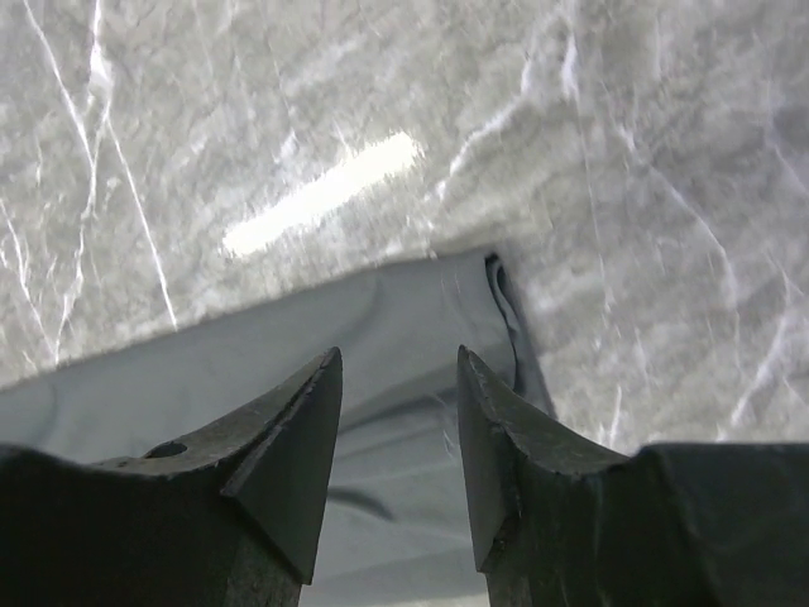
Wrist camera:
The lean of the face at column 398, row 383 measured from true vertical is 87°.
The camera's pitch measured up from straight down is 27°.
